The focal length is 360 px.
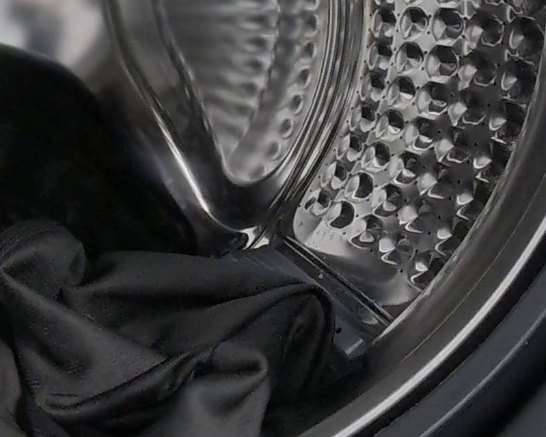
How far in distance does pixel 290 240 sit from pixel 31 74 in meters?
0.24

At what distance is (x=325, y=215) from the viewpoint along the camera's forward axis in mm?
326

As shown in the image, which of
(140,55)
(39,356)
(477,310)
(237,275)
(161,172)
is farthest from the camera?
(161,172)

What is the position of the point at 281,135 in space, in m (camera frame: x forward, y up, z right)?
(0.318, 0.071, 0.008)

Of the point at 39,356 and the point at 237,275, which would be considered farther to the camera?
the point at 237,275

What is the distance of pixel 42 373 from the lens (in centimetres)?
9.3

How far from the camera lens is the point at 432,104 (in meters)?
0.27

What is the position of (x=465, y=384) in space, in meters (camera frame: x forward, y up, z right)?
(0.104, -0.047, 0.064)

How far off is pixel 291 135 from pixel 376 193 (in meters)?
0.09

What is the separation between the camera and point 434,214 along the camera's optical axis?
268 millimetres

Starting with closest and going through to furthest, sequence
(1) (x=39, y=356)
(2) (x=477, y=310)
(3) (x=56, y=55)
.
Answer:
(1) (x=39, y=356), (2) (x=477, y=310), (3) (x=56, y=55)

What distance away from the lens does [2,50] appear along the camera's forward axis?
0.515 feet

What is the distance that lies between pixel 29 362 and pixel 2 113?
171mm

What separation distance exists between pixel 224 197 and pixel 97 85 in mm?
134

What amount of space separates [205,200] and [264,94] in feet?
0.32

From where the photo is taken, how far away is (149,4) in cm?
20.5

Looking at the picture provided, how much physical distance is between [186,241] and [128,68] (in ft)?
0.45

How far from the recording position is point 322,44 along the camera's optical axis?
30.0 centimetres

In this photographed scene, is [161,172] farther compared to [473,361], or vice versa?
[161,172]

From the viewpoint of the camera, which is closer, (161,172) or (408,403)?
(408,403)

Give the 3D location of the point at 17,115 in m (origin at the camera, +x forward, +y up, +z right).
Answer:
(0.186, 0.075, -0.152)

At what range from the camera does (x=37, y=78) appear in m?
0.18

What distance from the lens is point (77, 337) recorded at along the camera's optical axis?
0.325ft
